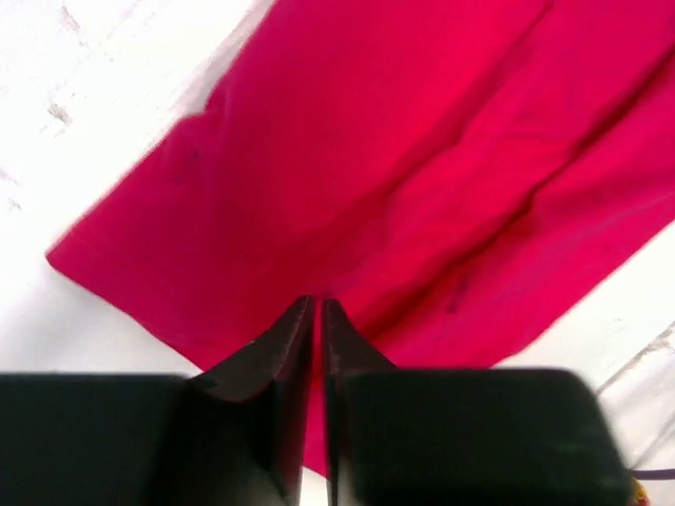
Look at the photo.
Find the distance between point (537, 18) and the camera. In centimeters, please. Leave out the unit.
16.0

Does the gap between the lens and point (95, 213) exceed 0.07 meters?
Yep

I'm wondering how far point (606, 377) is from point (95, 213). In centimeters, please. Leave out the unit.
31.3

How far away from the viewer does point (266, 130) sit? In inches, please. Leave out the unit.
6.0

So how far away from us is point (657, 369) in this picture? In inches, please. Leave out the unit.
11.2

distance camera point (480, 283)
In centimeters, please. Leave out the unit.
18.5

